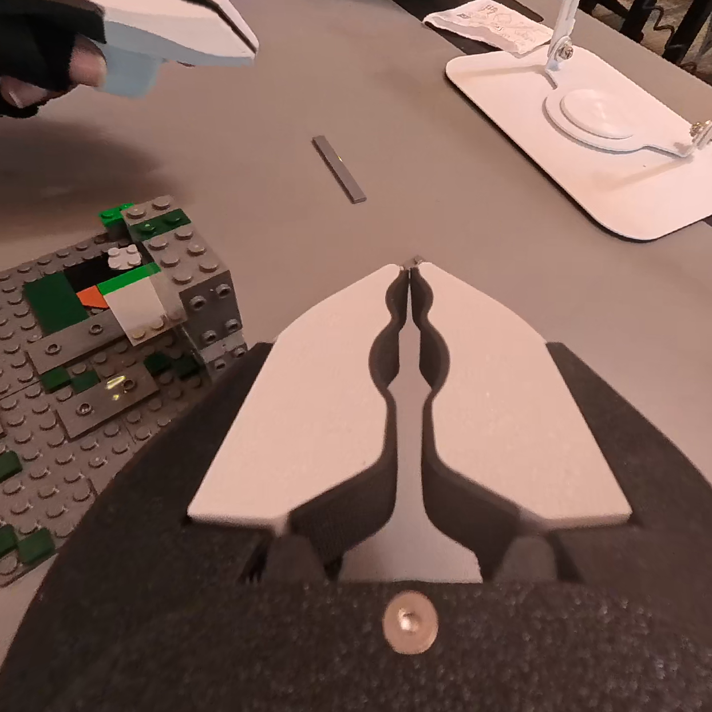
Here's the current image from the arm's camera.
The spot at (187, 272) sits 0.14 metres from the camera.
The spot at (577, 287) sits 0.24 metres from the camera.
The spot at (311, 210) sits 0.26 metres from the camera.
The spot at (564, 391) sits 0.08 metres from the camera.
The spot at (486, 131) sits 0.31 metres from the camera.
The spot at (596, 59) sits 0.37 metres from the camera.
